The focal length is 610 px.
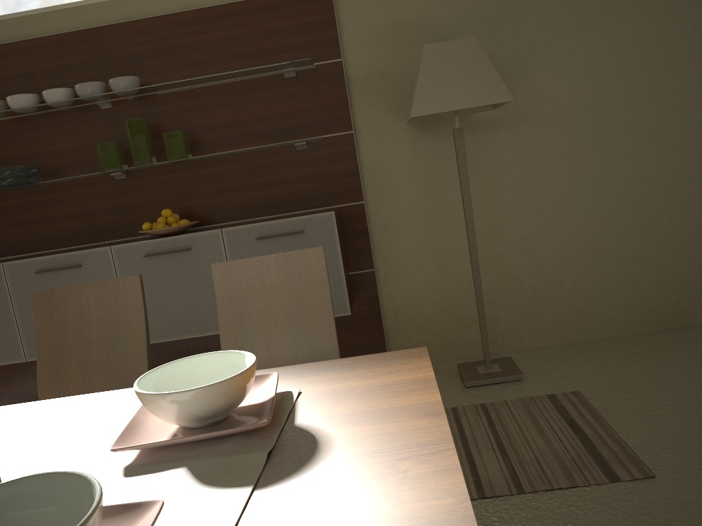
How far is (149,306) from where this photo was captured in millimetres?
3333

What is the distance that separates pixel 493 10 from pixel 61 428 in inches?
121

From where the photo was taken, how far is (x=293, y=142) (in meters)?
3.25

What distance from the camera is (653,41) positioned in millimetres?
3378

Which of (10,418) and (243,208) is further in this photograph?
(243,208)

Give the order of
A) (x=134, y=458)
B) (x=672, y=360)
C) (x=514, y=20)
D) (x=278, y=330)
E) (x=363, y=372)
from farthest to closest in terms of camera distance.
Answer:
(x=514, y=20) > (x=672, y=360) > (x=278, y=330) > (x=363, y=372) > (x=134, y=458)

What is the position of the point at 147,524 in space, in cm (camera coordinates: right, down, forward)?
(-26, 34, 78)

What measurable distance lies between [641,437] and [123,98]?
3.12 metres

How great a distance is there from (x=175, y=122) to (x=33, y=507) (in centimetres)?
300

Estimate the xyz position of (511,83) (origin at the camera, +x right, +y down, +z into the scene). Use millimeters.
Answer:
(906, -1015, 3442)

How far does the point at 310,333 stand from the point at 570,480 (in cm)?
115

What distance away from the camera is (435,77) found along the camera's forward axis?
2.98 m

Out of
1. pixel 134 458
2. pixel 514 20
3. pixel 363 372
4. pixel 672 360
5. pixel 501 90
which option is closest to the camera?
pixel 134 458

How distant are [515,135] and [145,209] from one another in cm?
220

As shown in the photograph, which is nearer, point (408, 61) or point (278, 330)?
point (278, 330)

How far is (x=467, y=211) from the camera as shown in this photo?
324cm

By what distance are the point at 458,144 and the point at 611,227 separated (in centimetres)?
111

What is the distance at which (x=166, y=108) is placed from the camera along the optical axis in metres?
3.50

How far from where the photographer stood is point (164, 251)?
129 inches

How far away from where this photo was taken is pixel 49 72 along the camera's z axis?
349cm

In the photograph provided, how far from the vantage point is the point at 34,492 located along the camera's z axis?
2.62ft

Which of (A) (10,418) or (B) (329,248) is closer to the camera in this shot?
(A) (10,418)

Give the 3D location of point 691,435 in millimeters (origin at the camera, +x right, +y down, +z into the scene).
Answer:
(1344, 681, 2400)
